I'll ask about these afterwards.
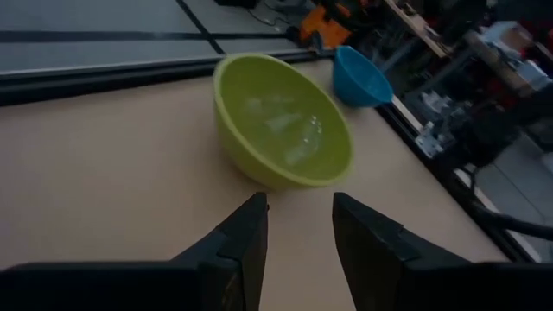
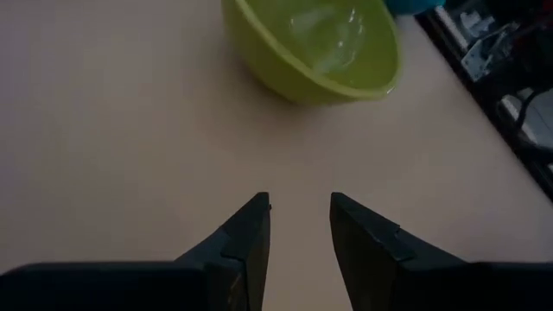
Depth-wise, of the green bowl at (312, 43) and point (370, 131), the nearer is the green bowl at (312, 43).
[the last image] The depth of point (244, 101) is 27 cm.
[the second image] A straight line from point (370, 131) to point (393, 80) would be 10 cm long.
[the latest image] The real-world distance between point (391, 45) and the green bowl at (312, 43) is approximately 8 cm.
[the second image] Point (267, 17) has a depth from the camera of 28 cm.
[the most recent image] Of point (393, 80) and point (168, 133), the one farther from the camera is point (393, 80).
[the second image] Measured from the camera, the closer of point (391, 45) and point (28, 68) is point (28, 68).
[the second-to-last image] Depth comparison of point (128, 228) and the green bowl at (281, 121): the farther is the green bowl at (281, 121).
